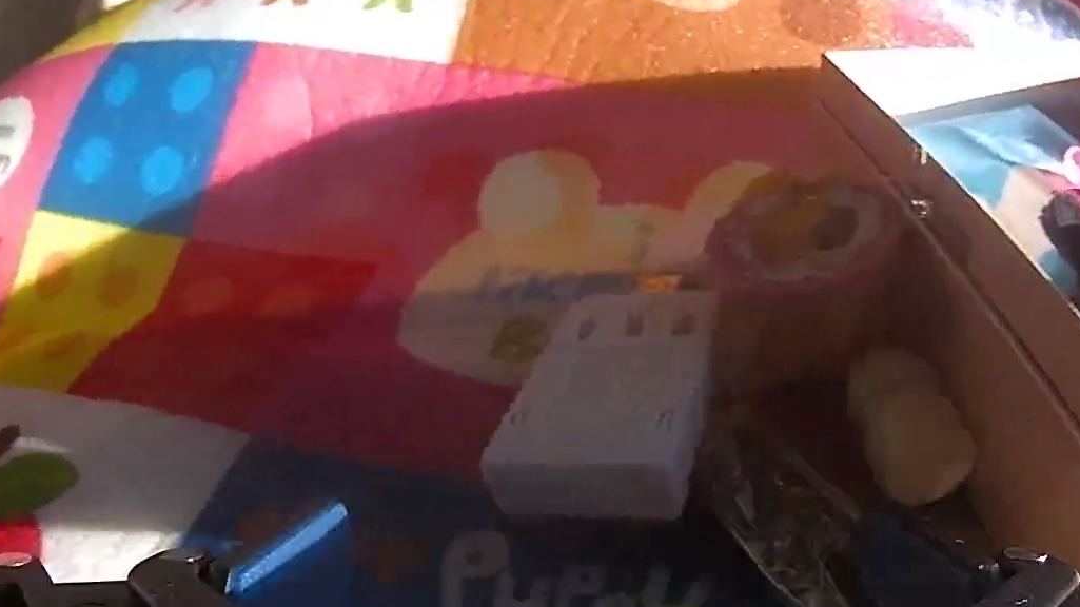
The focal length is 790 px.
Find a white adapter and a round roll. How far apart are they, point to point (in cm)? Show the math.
White adapter: at (604, 428), depth ~ 17.7 cm
Round roll: at (809, 243), depth ~ 20.5 cm
Gap in the image plane ~ 7.1 cm
Depth gap = 20.5 - 17.7 = 2.8 cm
Total distance = sqrt(gap in the image plane**2 + depth gap**2) = sqrt(7.1**2 + 2.8**2) = 7.6 cm
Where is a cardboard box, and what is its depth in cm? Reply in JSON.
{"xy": [999, 296], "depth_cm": 16.2}
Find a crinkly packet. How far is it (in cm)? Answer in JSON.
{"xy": [793, 549], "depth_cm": 17.9}
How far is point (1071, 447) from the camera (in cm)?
13.5
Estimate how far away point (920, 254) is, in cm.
19.6
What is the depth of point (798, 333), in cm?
20.4
